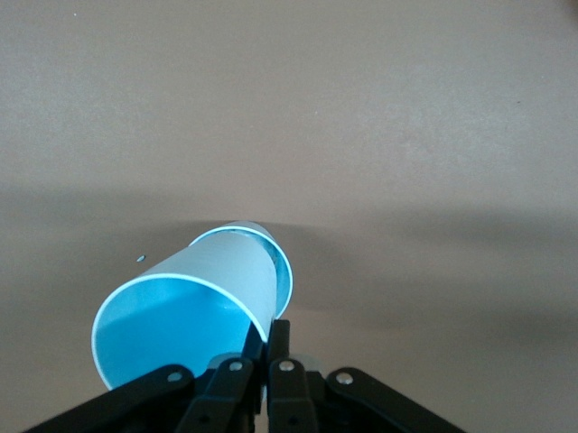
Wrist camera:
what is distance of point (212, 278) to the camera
approx. 13.9cm
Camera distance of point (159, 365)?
approx. 17.6cm
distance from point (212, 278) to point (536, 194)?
approx. 31.0cm
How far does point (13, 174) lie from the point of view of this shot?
approx. 28.7cm
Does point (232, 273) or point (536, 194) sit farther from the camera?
point (536, 194)
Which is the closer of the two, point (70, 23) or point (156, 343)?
point (156, 343)
